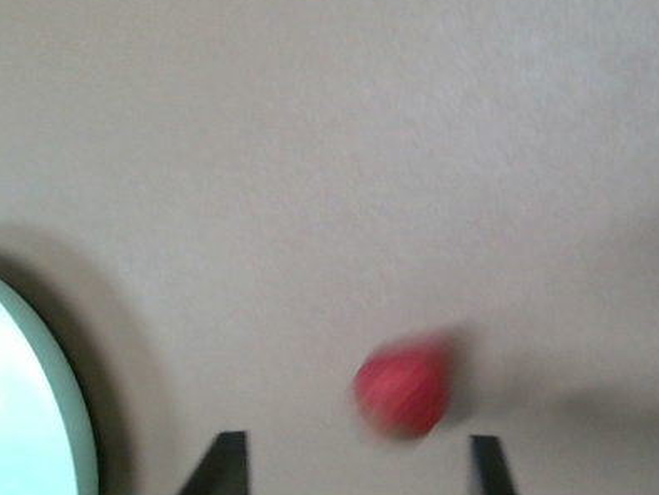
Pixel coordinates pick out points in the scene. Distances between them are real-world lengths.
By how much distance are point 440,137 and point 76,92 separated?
0.17 meters

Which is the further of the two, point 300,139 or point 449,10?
point 300,139

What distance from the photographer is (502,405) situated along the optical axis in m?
0.21

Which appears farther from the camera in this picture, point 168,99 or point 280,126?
point 168,99

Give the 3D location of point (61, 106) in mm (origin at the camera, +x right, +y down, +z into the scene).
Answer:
(-118, -63, 300)

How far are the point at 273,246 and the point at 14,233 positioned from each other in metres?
0.16

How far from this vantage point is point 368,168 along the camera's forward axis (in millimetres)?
224

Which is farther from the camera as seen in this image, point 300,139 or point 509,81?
point 300,139

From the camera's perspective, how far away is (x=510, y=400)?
0.21 metres

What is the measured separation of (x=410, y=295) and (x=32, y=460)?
0.780 ft

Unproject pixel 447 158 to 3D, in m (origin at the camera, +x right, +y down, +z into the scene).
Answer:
(0.039, -0.029, 0.208)

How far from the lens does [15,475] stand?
1.183ft

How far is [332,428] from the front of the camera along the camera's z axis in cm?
25.2

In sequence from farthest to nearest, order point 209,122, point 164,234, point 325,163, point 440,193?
1. point 164,234
2. point 209,122
3. point 325,163
4. point 440,193

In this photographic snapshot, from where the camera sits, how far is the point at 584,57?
0.590 feet

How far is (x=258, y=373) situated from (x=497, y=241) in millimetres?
116

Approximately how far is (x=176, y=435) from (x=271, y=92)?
0.523ft

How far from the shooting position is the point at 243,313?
0.27 metres

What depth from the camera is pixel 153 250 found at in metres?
0.29

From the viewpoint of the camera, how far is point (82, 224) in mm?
307

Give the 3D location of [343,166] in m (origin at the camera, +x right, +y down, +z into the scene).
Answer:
(0.005, -0.029, 0.229)

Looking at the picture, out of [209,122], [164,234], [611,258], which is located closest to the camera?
[611,258]

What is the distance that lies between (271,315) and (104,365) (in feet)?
0.34
